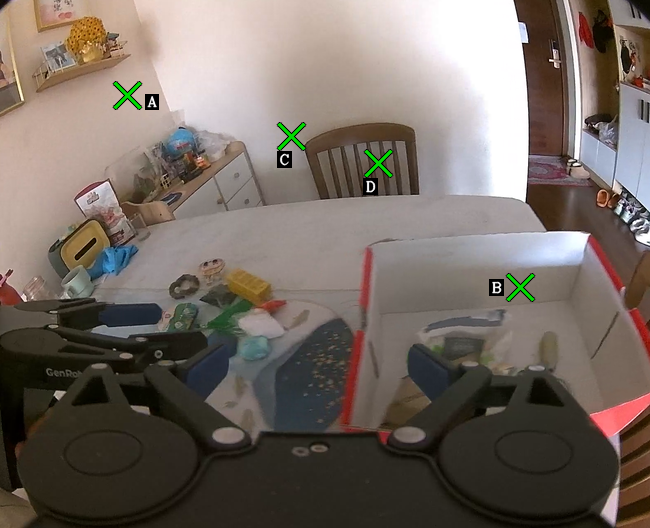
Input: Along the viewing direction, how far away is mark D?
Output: That's 48.1 in.
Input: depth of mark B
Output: The camera is 12.9 in from mark B.
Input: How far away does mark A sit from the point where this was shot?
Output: 39.8 in or so.
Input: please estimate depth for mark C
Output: That's 50.6 in.
